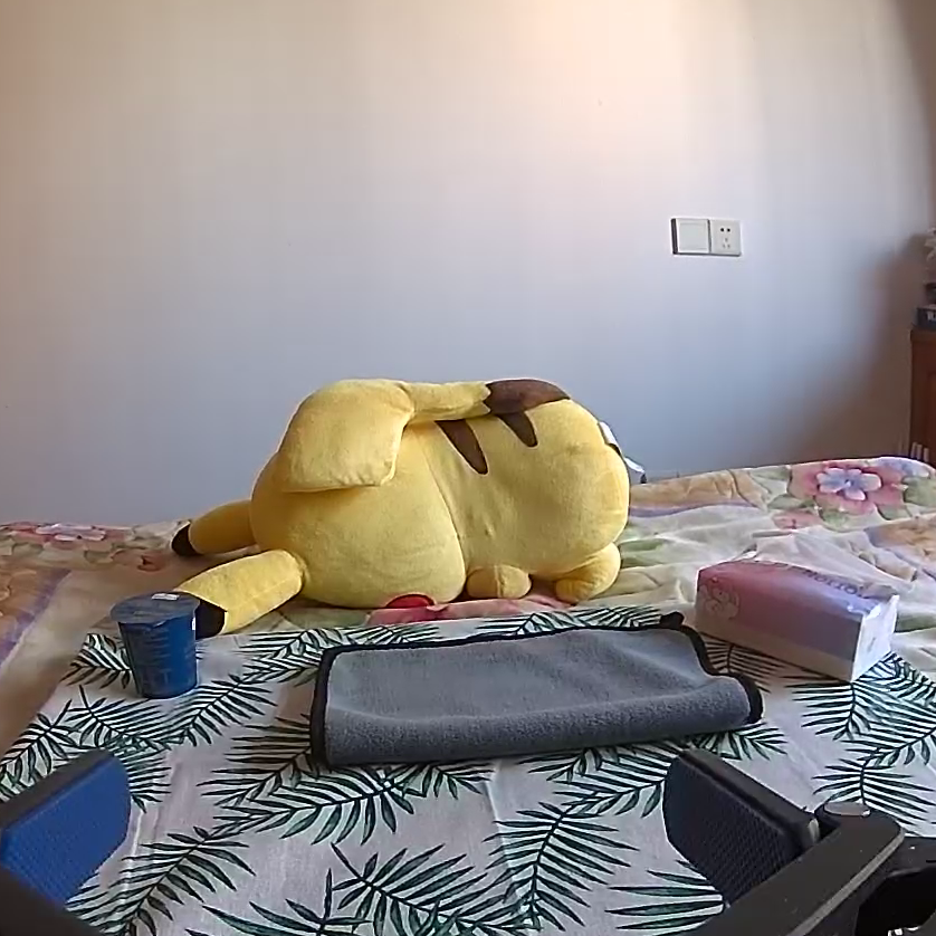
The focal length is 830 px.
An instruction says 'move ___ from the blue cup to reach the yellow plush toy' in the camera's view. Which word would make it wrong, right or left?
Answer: left
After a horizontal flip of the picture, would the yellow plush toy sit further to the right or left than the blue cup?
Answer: left
